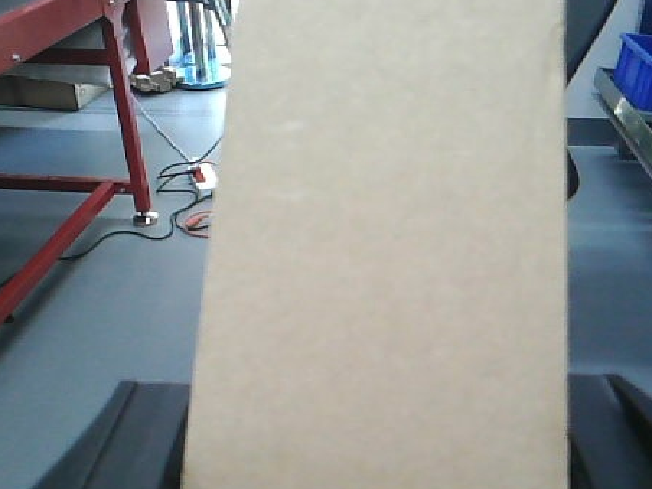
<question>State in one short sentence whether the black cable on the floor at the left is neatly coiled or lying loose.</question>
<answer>The black cable is lying loose on the floor.</answer>
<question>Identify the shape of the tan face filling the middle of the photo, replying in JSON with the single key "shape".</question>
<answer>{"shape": "rectangle"}</answer>
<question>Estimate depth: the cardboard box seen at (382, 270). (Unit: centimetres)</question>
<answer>8 cm</answer>
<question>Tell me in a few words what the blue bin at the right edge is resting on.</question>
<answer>A grey metal surface</answer>
